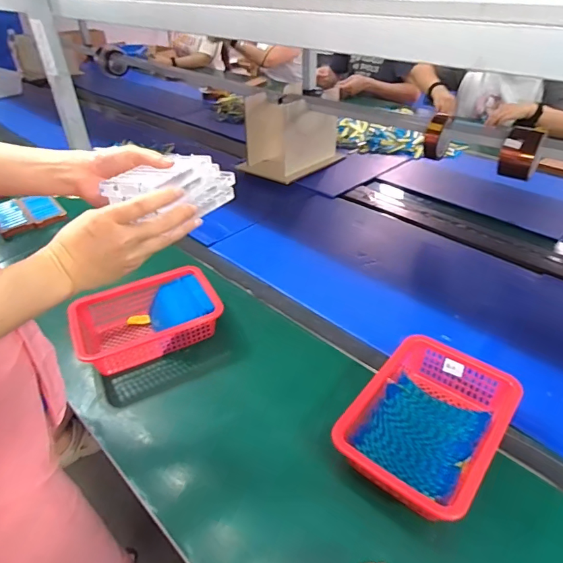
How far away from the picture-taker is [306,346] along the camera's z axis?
66.5 centimetres

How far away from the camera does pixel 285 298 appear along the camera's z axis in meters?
0.770

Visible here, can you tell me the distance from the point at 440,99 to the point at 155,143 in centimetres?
105.6

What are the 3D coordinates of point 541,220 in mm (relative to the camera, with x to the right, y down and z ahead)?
(641, -150, 1055)

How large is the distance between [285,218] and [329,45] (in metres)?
0.700

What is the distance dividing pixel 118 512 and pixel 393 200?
1.040 metres

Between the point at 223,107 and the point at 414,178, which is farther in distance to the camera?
the point at 223,107

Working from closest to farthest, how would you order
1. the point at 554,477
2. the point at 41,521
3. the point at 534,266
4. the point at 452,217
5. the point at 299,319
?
the point at 41,521 → the point at 554,477 → the point at 299,319 → the point at 534,266 → the point at 452,217

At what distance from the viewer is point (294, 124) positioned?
110.0 cm

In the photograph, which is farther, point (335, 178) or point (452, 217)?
point (335, 178)

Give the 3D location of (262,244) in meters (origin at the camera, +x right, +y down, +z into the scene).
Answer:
(-0.044, -0.083, 0.969)

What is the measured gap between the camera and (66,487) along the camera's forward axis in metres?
0.498

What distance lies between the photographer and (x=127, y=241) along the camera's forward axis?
0.410 meters

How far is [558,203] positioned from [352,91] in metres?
1.153

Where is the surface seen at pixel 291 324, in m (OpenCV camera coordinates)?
(0.015, 0.067, 0.679)

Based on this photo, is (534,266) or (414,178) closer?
(534,266)

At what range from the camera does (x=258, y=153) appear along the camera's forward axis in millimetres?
1225

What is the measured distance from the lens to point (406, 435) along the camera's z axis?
0.503m

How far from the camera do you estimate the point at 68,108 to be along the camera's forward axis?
103.0 centimetres

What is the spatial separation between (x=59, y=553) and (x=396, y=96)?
6.749 ft

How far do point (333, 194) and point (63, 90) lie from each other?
68.7 cm

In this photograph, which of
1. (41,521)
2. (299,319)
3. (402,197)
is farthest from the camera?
(402,197)

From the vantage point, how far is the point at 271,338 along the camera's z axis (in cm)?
67.7
